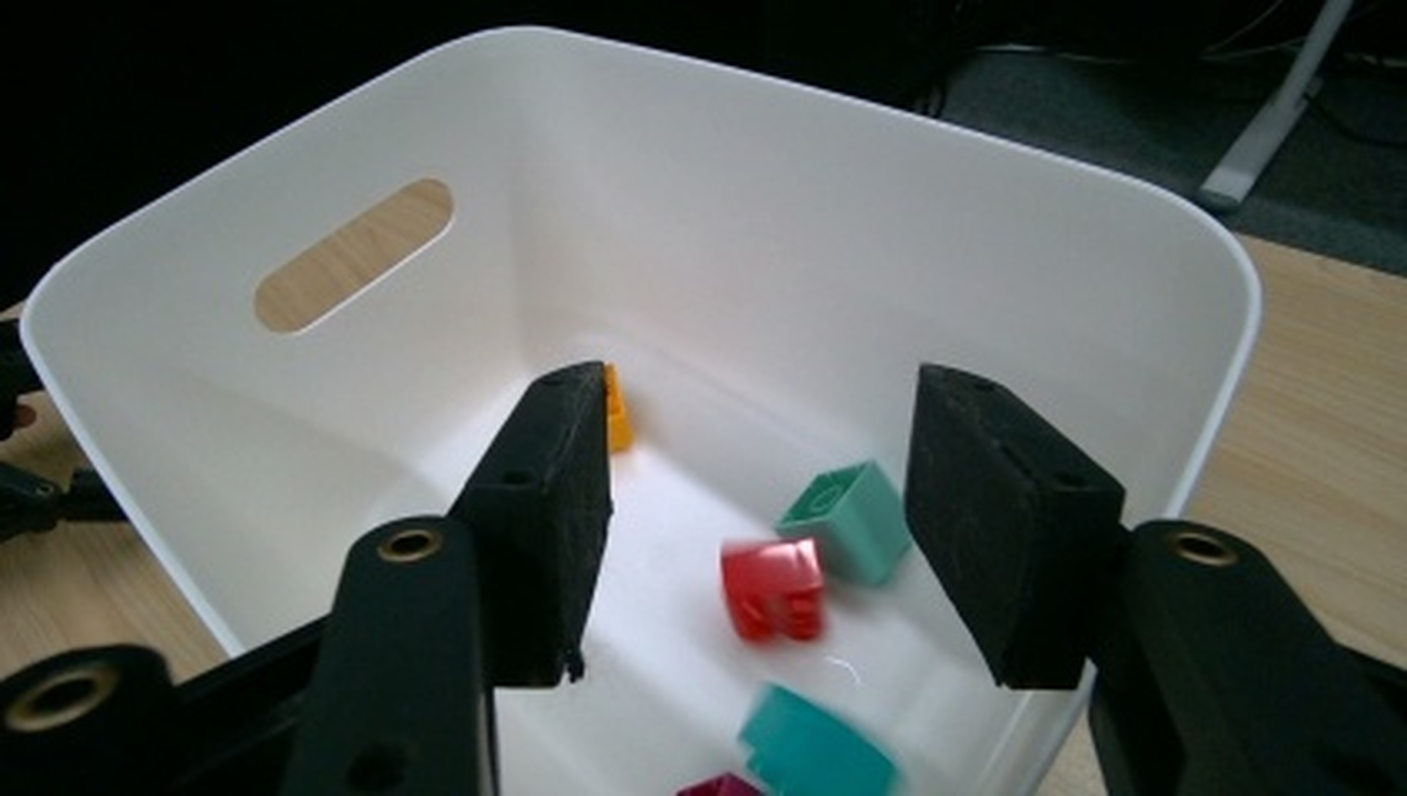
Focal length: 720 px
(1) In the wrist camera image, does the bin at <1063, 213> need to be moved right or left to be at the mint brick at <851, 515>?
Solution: left
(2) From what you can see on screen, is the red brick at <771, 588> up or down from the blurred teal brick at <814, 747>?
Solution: up
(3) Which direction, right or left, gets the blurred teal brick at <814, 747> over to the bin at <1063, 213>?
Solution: right
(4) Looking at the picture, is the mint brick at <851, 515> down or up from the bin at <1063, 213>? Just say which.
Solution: down
